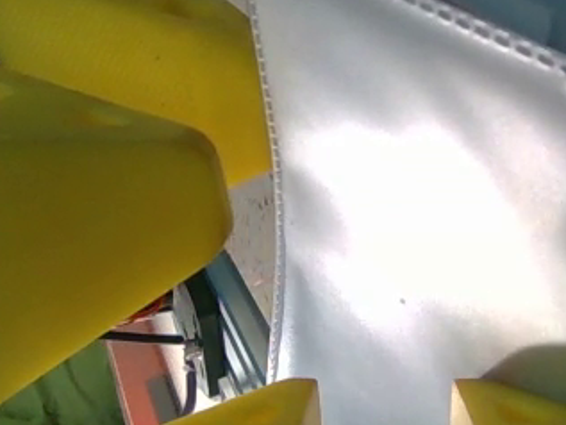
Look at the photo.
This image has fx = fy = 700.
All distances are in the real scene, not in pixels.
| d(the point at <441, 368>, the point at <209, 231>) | 0.043 m |
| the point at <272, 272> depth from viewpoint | 0.229 m |
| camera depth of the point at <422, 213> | 0.092 m |
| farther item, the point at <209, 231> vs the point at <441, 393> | The point at <441, 393> |
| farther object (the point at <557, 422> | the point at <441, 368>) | The point at <441, 368> |
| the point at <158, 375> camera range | 0.737 m |
